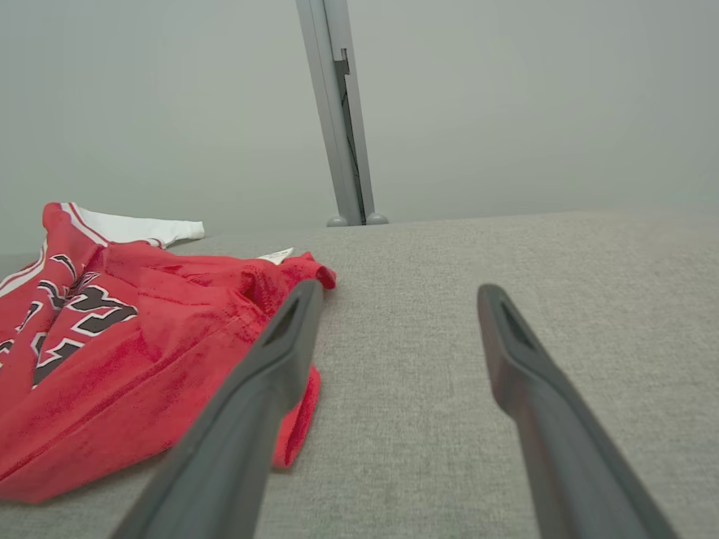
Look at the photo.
[request] How far from the camera would you say the spot at pixel column 653, row 314 is in cm? Tell me briefly.
[reply] That's 22.1 cm.
[request] How far from the camera would you say the spot at pixel column 119, row 355 is in cm? Tell me briefly.
[reply] That's 21.5 cm.
[request] How far from the camera would you say the spot at pixel column 412, row 470 is in cm? Tell me briefly.
[reply] That's 16.8 cm.
[request] How far from the camera would you say the spot at pixel column 535, row 149 is in cm? Tell me briefly.
[reply] That's 58.0 cm.
[request] How far from the camera would you say the spot at pixel column 564, row 345 is in cm? Tell me briefly.
[reply] That's 21.1 cm.
[request] How far from the camera would you say the spot at pixel column 459, row 373 is in cm? Tell me briefly.
[reply] That's 20.7 cm.
[request] distance camera the spot at pixel column 678, row 375
Answer in cm. Tell me briefly.
[reply] The depth is 18.3 cm.
